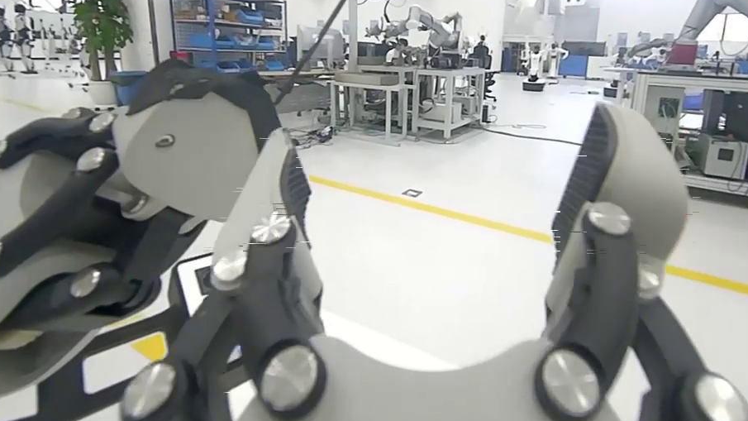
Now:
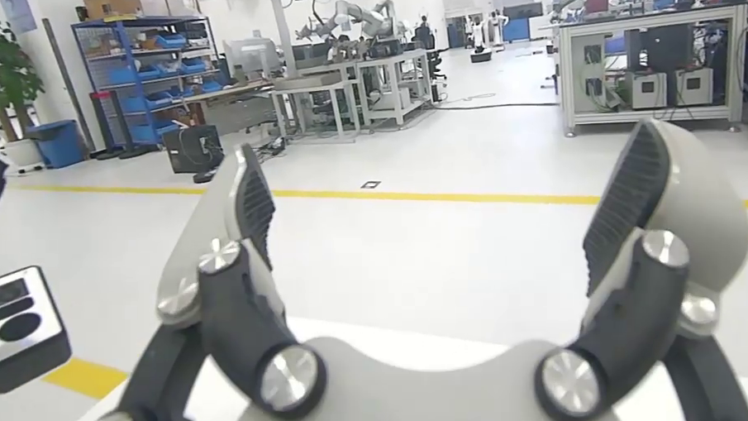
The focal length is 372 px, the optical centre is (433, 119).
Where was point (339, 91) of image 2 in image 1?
[394, 93]
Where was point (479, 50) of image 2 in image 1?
[533, 79]
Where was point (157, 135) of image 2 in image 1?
hidden
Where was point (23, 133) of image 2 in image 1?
[106, 75]
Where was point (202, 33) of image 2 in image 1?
[277, 15]
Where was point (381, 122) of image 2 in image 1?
[427, 132]
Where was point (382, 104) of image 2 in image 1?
[432, 114]
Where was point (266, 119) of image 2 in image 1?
[318, 106]
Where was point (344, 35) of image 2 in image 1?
[404, 40]
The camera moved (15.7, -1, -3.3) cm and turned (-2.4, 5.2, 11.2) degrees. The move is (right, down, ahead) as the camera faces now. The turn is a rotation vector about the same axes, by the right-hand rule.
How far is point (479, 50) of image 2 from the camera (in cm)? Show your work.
In image 1: (533, 79)
Lens distortion: small
Corrected for the turn = (533, 79) rotated by (2.4, -5.2, -11.2) degrees = (487, 49)
Shift in x = 487 - 479 = 8 px, too small to triangulate
Estimated depth ≈ 702.5 cm
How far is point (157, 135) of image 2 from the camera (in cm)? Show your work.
In image 1: hidden, so can't triangulate
Estimated depth ≈ 422.0 cm
